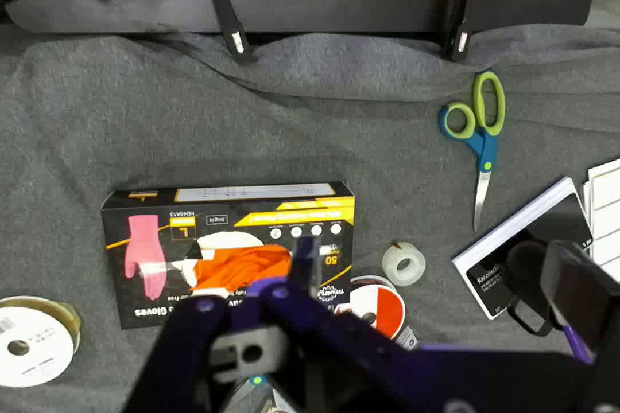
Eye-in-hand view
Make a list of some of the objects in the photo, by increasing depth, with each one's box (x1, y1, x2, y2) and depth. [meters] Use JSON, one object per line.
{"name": "orange glove", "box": [192, 244, 290, 293], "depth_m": 0.433}
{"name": "green and blue scissors", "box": [439, 71, 506, 232], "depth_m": 0.528}
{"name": "clear tape roll", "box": [382, 242, 426, 286], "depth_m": 0.571}

